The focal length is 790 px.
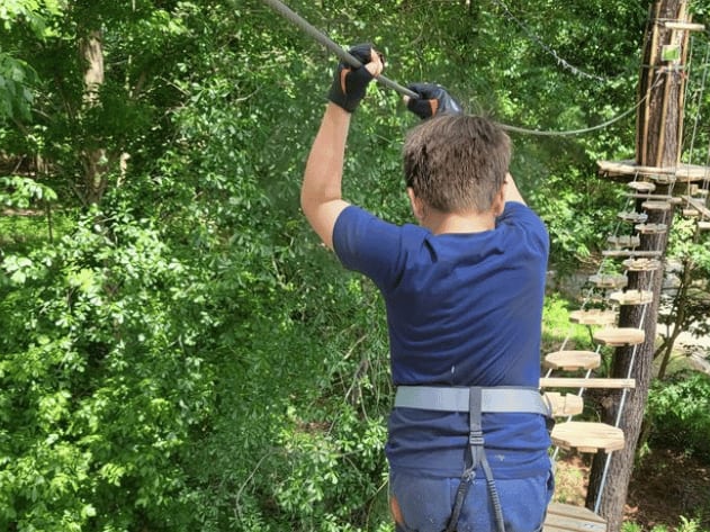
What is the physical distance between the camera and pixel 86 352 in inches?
208

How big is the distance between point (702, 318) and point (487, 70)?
165 inches

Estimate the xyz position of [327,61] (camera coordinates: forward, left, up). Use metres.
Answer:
(4.98, 0.17, 1.29)

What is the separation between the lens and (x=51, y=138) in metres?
5.77

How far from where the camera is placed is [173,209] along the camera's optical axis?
514 centimetres

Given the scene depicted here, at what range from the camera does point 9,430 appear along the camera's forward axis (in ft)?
17.0

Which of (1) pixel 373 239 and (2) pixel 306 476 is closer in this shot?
(1) pixel 373 239

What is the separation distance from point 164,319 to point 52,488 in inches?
46.8

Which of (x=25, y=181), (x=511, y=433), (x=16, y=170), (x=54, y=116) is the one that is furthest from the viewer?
(x=16, y=170)

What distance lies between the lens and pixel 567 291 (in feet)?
35.0

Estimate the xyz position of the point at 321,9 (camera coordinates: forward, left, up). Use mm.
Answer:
(5322, 226, 1726)

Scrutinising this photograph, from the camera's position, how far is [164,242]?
5.05m

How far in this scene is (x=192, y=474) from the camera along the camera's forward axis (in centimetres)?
558

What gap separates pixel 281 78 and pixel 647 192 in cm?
269

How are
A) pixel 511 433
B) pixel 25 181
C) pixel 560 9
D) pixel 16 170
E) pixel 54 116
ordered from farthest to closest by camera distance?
1. pixel 16 170
2. pixel 560 9
3. pixel 54 116
4. pixel 25 181
5. pixel 511 433

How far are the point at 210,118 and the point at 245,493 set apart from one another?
244 cm

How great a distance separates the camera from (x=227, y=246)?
4.95 meters

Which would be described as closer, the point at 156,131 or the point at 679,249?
the point at 156,131

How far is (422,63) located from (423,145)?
4556 mm

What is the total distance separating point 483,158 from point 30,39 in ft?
16.5

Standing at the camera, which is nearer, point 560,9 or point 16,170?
point 560,9

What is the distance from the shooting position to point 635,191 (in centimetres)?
570

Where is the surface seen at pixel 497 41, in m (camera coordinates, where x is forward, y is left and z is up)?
(6.11, -1.11, 1.75)
